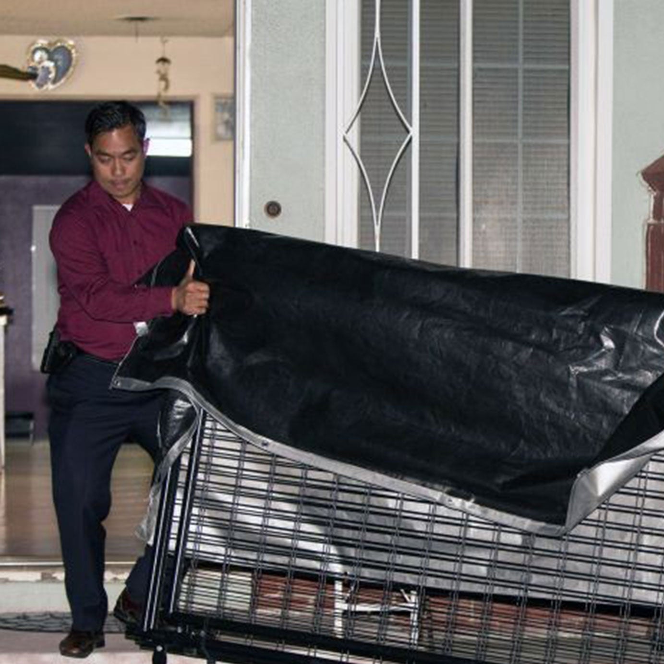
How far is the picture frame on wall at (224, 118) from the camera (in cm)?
3104.6
